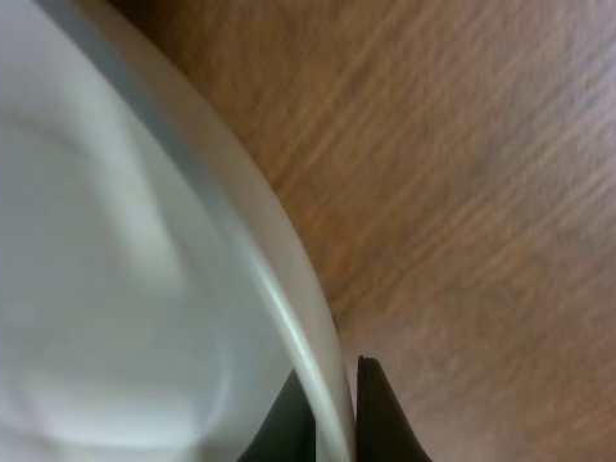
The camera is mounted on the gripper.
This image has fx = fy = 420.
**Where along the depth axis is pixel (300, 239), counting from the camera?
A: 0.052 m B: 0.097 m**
B

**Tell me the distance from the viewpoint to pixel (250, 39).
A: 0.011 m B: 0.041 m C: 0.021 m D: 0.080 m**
D

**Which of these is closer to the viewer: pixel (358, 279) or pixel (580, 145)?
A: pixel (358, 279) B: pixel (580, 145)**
B

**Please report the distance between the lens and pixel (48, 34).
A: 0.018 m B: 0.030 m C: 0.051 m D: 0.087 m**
D

